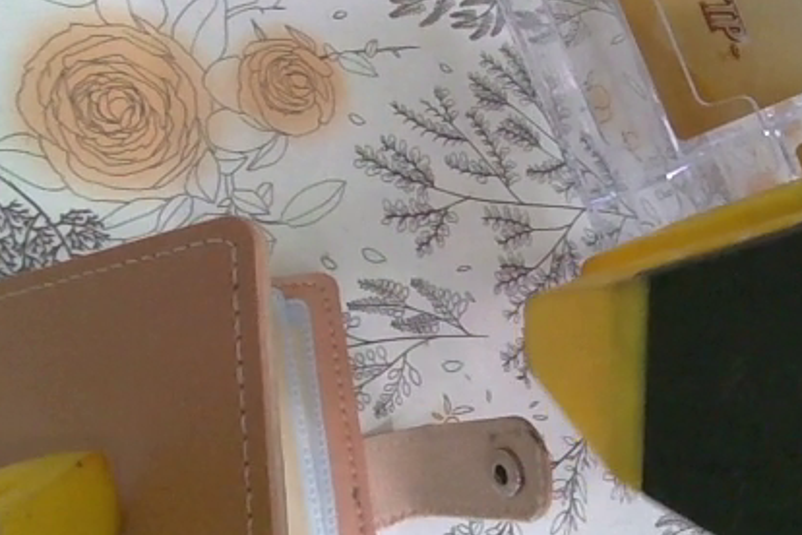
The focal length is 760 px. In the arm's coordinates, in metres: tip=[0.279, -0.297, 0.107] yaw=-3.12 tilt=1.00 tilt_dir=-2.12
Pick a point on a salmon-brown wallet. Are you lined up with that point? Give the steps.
Salmon-brown wallet: at (105, 419)
Spot straight below the gripper: (220, 482)
Offset right in the image ~ -0.037 m
Offset up in the image ~ 0.009 m
Image right, in the arm's axes = (cos(yaw), sin(yaw)) = (cos(-3.12), sin(-3.12)) = (-1.000, -0.022)
Image up, in the arm's axes = (-sin(yaw), cos(yaw)) = (0.022, -1.000)
Move = offset right * image right + offset up * image up = -0.037 * (-1.000, -0.022) + 0.009 * (0.022, -1.000) = (0.037, -0.008) m
Goal = tip + move = (0.279, -0.297) + (0.037, -0.008) = (0.316, -0.305) m
Length of the move = sqrt(0.037**2 + (-0.008)**2) = 0.038 m
Lined up (within 0.02 m)? 0.038 >= 0.02, so no
